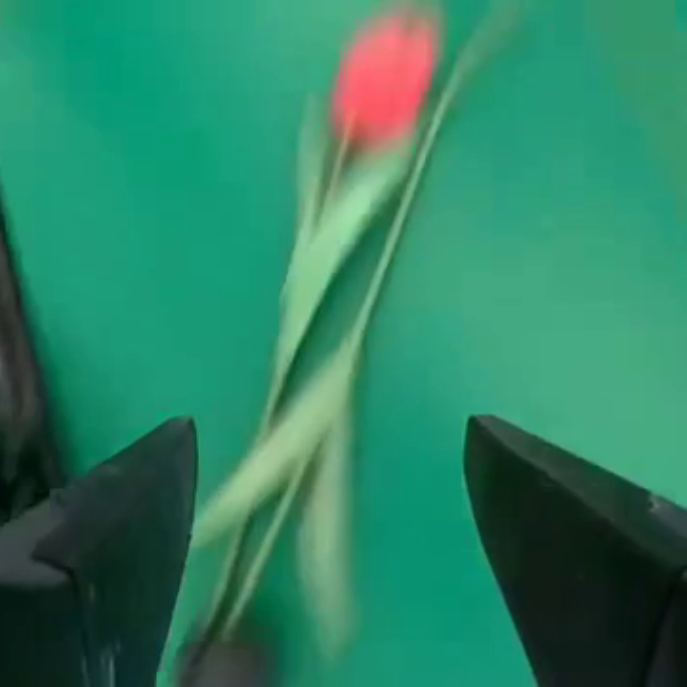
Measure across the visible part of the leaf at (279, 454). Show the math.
Real size ≈ 9.3 cm
Endpoints: (210, 540), (354, 363)
Size in the image = sqrt((354 - 210)^2 + (540 - 363)^2) = 228 px
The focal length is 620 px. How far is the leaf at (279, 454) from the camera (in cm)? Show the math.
Depth = focal length * real size / size in the image = 620 * 9.3 / 228 = 25.3 cm
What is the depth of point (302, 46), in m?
0.282
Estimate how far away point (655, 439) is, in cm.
21.8
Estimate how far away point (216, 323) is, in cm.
26.9
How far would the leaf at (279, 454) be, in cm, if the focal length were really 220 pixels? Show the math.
Depth = focal length * real size / size in the image = 220 * 9.3 / 228 = 9.0 cm
